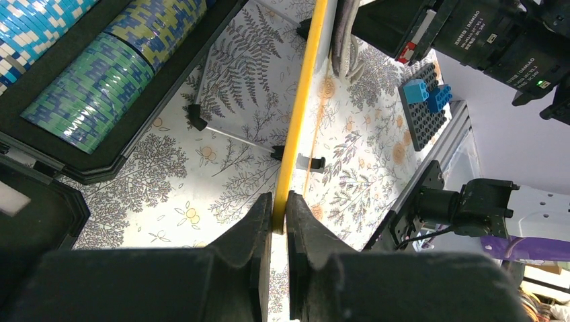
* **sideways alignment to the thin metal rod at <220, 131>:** 6 cm to the left
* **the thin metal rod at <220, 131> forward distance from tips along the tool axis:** 13 cm
